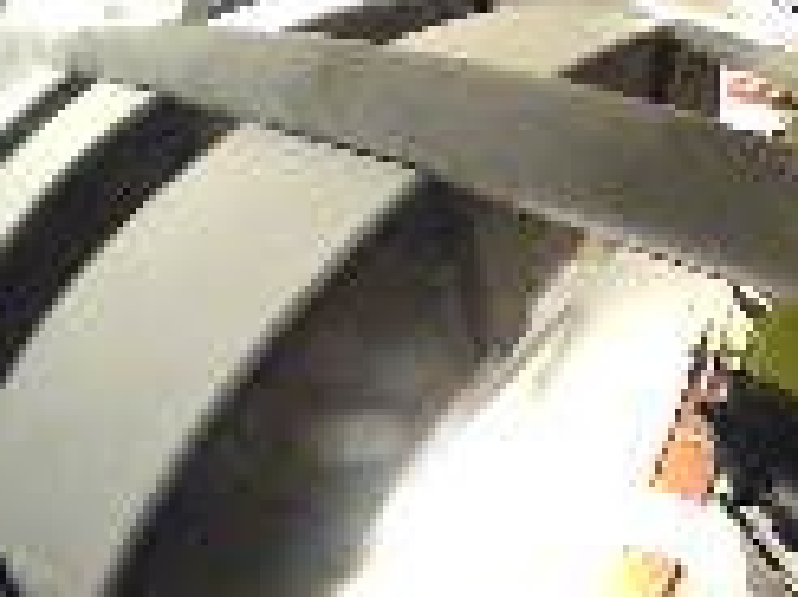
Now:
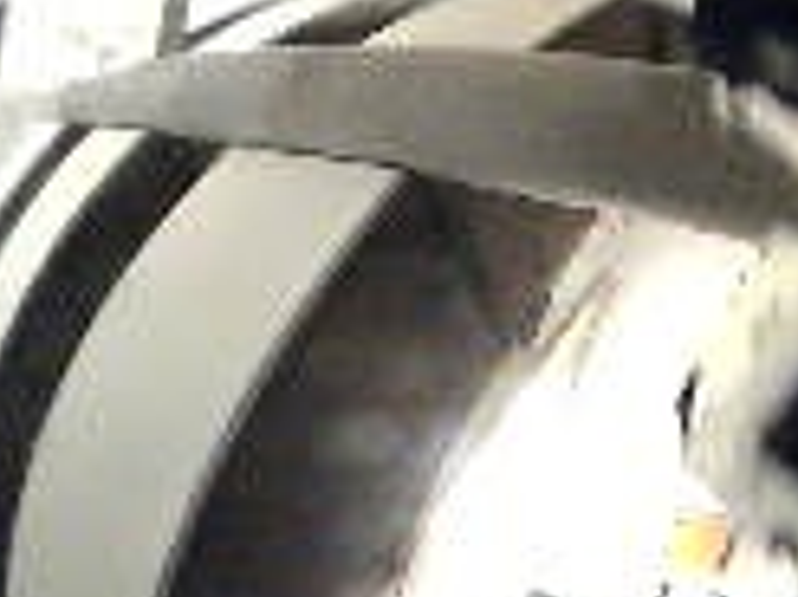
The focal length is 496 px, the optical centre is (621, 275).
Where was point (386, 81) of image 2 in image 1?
[417, 83]
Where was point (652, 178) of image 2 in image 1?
[652, 215]
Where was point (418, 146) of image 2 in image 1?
[440, 151]
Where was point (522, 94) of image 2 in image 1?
[548, 116]
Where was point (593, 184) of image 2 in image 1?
[597, 213]
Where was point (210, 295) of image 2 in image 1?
[213, 261]
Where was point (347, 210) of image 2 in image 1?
[358, 203]
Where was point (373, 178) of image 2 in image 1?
[388, 176]
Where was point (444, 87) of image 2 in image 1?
[473, 100]
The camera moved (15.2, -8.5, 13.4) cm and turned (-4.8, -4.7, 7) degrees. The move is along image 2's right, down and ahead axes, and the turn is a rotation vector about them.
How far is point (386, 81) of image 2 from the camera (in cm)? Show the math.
Same point in image 1: (417, 83)
Lens distortion: too large to triangulate
Depth ~ 198.5 cm
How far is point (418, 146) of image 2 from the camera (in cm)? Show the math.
Same point in image 1: (440, 151)
Lens distortion: too large to triangulate
Depth ~ 199.7 cm
